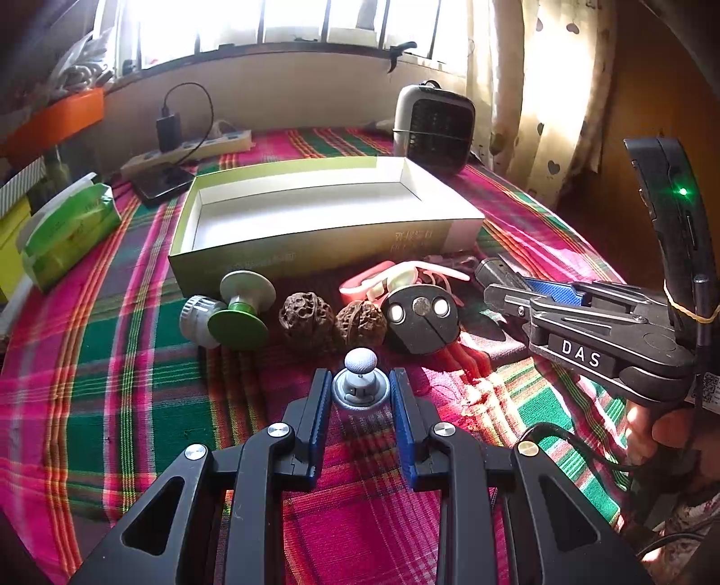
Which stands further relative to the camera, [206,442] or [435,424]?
[206,442]

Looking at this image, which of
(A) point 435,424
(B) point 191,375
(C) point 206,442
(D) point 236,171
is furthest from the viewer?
(D) point 236,171

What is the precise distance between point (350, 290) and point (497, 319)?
0.109 meters

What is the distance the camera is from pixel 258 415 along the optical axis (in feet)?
0.400

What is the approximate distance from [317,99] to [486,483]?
2.259ft

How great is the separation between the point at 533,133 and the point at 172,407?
1017mm

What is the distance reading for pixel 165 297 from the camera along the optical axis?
0.535 ft

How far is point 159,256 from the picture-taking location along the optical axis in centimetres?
19.3

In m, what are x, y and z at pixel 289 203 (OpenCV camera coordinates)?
(-0.070, -0.103, 0.259)

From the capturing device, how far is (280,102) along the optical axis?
0.474 metres

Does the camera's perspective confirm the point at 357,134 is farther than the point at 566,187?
No

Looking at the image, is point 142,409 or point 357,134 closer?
point 142,409

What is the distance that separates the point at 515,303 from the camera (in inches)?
5.89

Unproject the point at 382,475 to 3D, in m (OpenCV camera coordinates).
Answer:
(0.010, 0.077, 0.109)

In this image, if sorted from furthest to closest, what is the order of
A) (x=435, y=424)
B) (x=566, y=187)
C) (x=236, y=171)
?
(x=566, y=187), (x=236, y=171), (x=435, y=424)

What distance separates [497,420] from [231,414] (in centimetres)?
14.0

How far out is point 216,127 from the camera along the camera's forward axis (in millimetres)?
377

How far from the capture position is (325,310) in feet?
0.461

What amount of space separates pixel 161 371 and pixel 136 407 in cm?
2.8

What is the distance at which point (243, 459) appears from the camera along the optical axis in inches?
2.42

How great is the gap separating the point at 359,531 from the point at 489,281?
0.174 meters

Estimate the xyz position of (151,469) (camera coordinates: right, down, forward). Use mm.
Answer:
(-103, 81, 90)

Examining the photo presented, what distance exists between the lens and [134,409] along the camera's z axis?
0.355ft
